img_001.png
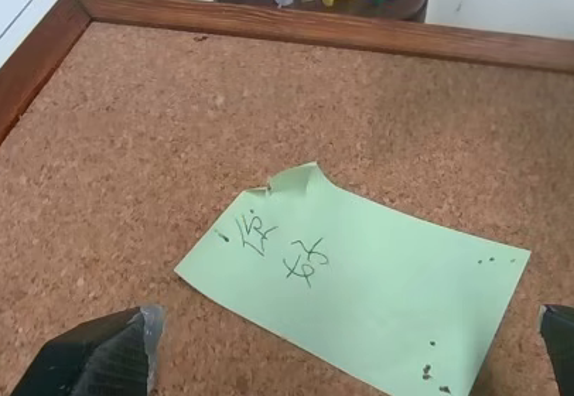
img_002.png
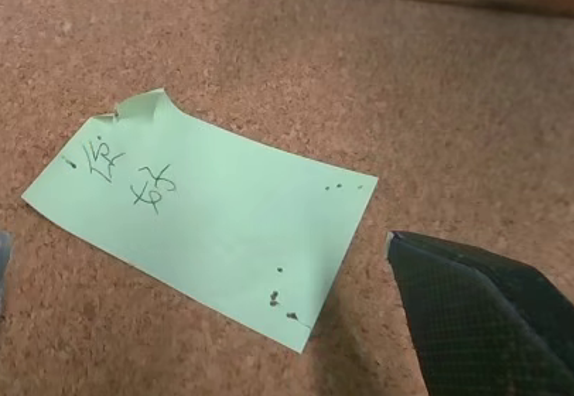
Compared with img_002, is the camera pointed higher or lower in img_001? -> higher
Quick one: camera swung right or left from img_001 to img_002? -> right
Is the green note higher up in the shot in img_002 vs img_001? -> yes
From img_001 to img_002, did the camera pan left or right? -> right
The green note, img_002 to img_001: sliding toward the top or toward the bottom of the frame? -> toward the bottom
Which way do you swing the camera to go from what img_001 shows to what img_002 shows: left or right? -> right
